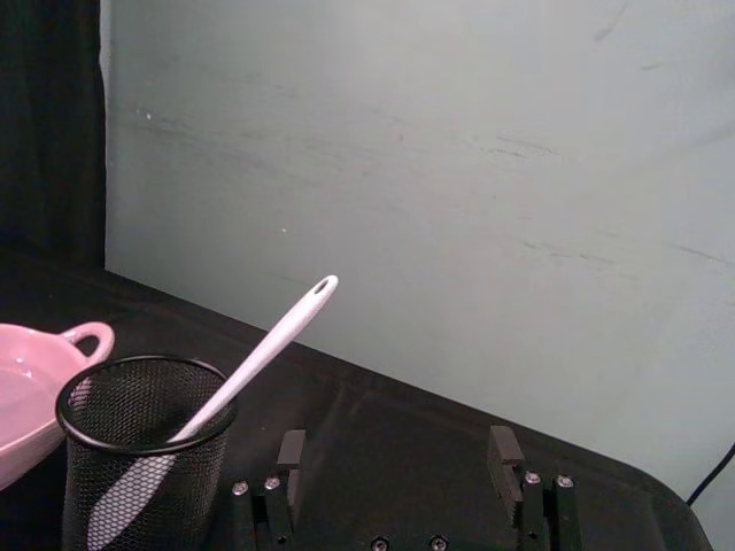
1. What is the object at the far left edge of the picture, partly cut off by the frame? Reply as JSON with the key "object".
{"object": "pink dish with a loop handle"}
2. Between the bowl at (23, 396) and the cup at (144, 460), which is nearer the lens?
The cup.
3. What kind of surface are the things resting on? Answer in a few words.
A black cloth-covered table
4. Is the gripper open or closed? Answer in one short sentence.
The gripper is open.
